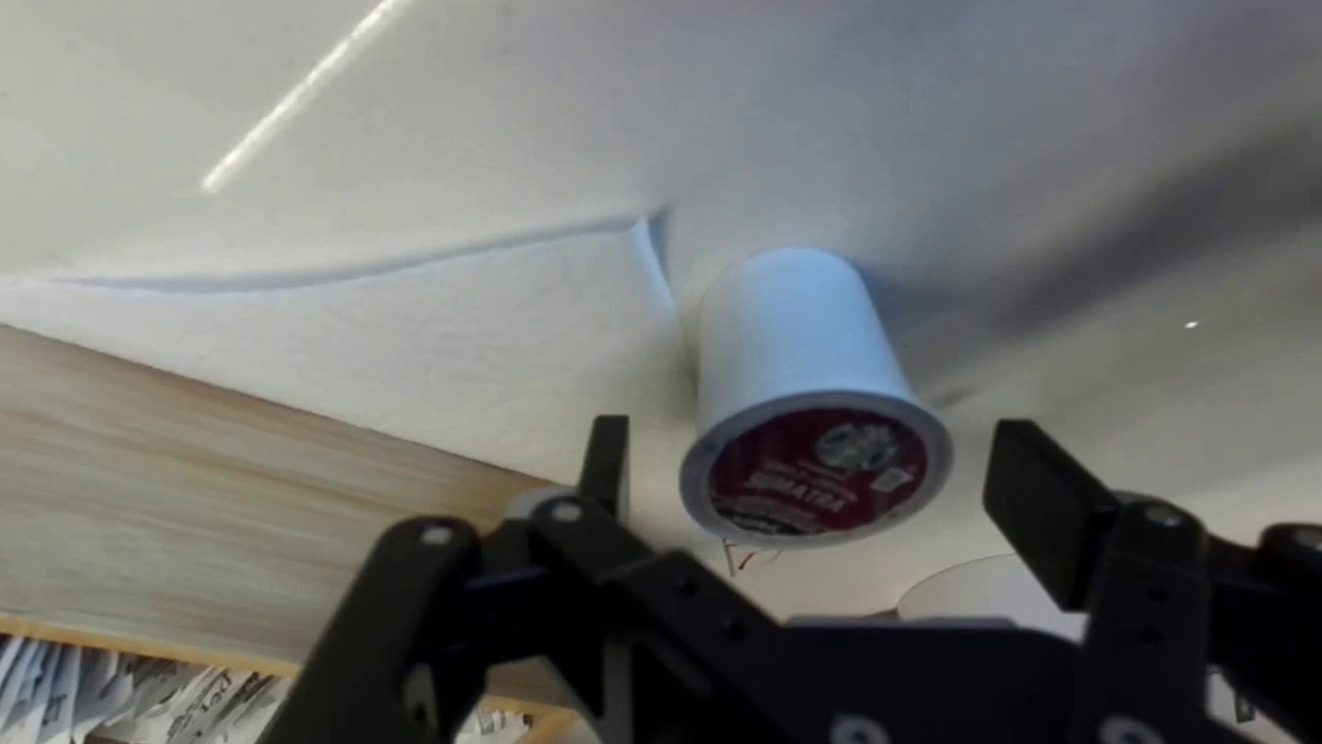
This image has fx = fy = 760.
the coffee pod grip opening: 4.4 cm
